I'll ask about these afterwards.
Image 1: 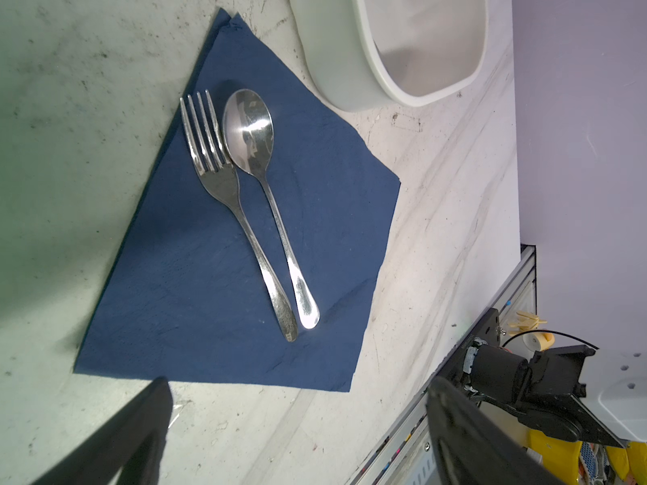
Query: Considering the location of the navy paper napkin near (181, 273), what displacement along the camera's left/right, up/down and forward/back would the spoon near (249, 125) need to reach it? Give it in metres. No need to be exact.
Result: 0.04 to the left; 0.08 down; 0.01 back
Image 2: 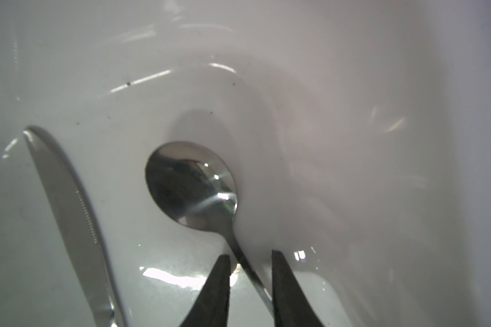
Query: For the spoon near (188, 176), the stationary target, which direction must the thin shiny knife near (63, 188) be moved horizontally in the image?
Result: right
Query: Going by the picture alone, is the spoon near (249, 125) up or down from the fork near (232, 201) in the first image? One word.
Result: up
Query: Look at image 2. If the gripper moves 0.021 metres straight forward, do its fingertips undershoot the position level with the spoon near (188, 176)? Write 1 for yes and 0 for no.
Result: 0
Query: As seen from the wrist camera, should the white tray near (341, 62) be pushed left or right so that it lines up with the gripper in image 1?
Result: left
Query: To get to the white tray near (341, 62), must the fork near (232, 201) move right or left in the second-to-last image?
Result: right
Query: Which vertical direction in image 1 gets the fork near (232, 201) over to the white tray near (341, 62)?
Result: up
